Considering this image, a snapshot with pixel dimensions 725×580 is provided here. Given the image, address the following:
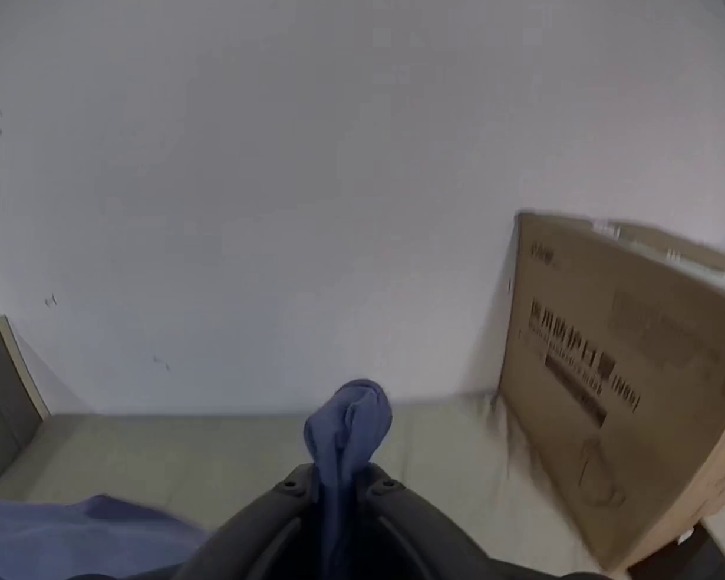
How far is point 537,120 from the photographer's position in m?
0.668

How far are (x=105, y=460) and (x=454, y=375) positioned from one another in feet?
3.171

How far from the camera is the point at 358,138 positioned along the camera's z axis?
65.7 centimetres

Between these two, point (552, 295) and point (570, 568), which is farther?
point (552, 295)

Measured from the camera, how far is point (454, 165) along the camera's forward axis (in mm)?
693

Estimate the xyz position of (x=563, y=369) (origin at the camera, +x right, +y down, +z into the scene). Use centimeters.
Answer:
(41.0, 14.9, 58.9)

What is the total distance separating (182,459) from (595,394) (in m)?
0.887

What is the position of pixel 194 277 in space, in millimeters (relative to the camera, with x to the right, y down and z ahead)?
(-388, -37, 712)

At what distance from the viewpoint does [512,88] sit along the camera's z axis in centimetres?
64.1

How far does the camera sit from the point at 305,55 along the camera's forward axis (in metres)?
0.587

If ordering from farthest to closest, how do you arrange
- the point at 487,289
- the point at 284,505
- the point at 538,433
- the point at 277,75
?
the point at 487,289 > the point at 538,433 > the point at 277,75 > the point at 284,505

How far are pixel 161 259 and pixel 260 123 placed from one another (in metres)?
0.379

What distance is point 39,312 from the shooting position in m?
0.679

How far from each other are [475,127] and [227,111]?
52.7cm

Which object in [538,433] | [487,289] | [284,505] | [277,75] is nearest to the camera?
[284,505]

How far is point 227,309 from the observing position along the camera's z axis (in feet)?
2.449

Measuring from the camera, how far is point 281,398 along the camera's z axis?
32.90 inches

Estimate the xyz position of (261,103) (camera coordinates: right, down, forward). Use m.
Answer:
(-0.199, -0.393, 0.611)

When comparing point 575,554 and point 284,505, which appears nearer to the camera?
point 284,505

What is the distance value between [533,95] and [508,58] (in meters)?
0.102

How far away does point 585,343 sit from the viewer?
524 mm

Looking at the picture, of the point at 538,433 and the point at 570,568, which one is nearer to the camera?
the point at 570,568

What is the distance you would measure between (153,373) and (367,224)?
69.0 cm
